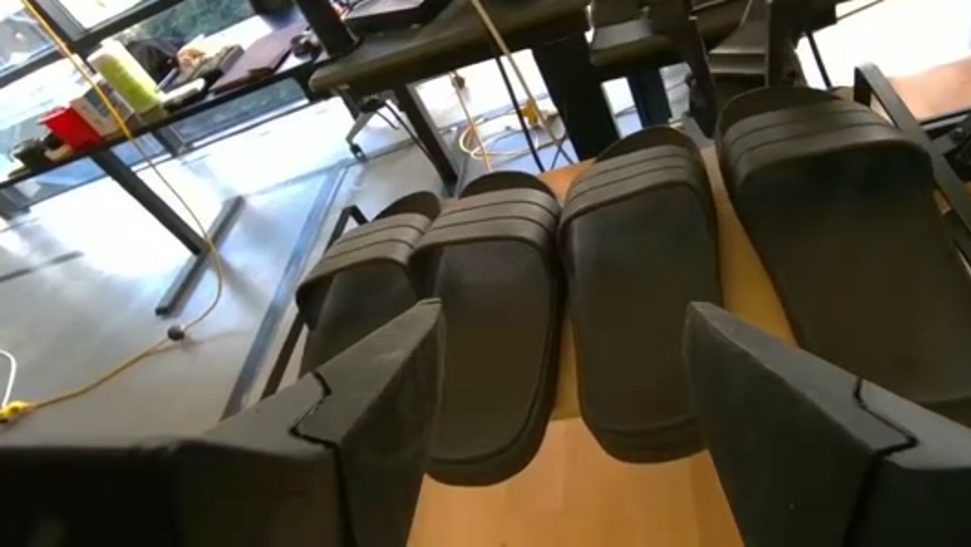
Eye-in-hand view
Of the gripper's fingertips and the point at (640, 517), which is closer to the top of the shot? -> The gripper's fingertips are closer to the top edge than the point at (640, 517).
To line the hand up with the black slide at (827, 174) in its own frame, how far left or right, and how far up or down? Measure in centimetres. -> Shift 15.2cm right and 2.5cm down.
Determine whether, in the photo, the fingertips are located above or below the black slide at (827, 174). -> The fingertips appear below the black slide at (827, 174) in the photo.
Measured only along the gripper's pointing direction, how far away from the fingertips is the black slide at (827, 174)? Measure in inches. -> Approximately 7.9in.
